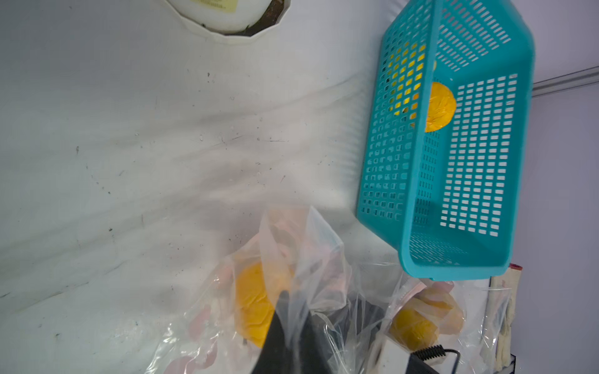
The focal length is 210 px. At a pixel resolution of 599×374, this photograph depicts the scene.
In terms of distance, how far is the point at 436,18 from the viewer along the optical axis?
0.22 meters

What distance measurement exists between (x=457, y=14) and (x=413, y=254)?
1.061 ft

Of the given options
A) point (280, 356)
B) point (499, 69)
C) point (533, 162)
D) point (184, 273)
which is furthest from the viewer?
point (533, 162)

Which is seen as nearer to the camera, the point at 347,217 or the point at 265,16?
the point at 265,16

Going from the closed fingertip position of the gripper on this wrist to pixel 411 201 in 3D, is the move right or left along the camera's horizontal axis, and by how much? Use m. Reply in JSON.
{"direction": "right", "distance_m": 0.114}

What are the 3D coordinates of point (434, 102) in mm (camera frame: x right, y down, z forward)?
(199, -110, 300)

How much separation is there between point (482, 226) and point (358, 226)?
0.712ft

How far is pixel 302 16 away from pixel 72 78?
239 millimetres

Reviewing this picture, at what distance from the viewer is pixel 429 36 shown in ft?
0.71

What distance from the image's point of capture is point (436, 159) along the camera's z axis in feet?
1.30

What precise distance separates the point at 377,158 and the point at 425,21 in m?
0.15

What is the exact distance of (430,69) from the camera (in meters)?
0.21

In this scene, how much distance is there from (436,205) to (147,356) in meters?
0.47

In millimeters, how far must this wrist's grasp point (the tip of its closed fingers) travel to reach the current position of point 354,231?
237

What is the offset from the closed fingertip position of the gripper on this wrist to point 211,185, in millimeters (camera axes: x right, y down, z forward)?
(-88, -49, 125)

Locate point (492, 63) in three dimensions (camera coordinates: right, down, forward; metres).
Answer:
(0.342, -0.197, 0.363)

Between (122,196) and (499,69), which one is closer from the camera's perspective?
(122,196)

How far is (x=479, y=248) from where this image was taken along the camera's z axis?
13.41 inches

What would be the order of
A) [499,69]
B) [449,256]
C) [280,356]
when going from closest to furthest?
[280,356] < [449,256] < [499,69]

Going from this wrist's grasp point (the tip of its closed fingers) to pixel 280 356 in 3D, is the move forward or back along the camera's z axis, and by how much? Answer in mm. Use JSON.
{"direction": "back", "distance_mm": 34}

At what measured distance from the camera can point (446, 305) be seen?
0.33 meters

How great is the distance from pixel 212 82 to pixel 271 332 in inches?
8.69

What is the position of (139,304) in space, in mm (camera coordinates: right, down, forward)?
(-146, 106, 196)

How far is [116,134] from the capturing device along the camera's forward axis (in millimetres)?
184

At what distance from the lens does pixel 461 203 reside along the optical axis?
37.3cm

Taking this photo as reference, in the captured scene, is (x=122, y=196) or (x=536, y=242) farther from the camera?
(x=536, y=242)

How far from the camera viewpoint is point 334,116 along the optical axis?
0.946 feet
